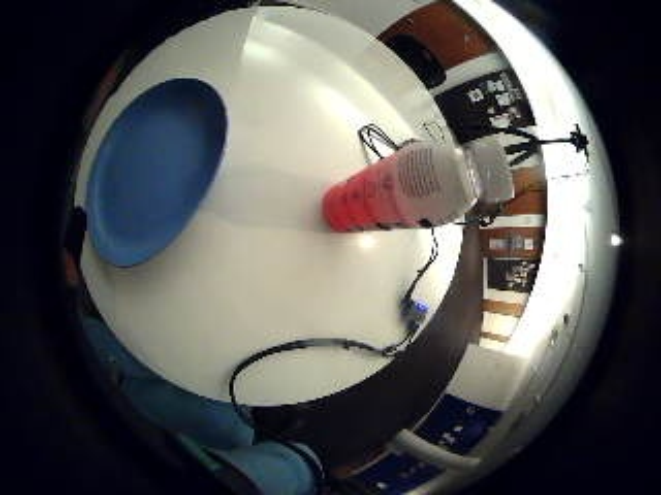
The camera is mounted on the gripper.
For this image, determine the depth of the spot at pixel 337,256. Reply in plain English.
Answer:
20.7 centimetres.
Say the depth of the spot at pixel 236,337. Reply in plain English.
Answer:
The depth is 13.3 centimetres.
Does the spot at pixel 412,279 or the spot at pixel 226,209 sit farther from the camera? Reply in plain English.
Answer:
The spot at pixel 412,279 lies farther out.
